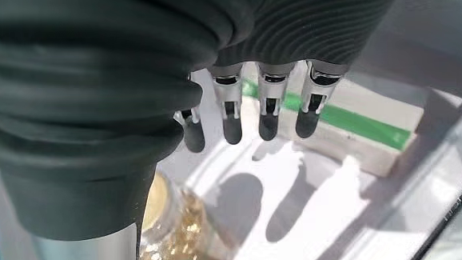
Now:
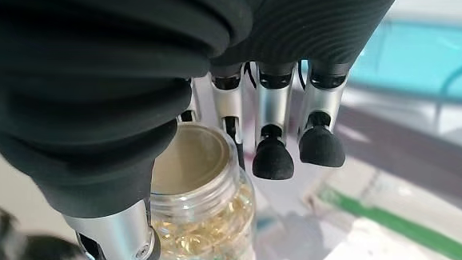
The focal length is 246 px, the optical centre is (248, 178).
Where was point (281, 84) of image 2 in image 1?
on the gripper
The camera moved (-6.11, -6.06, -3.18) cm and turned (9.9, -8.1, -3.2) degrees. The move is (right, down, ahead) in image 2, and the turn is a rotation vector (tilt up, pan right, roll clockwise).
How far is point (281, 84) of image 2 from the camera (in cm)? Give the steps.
Same point in image 1: it moves with the camera, so can't triangulate
Depth by eye ≈ 11.9 cm
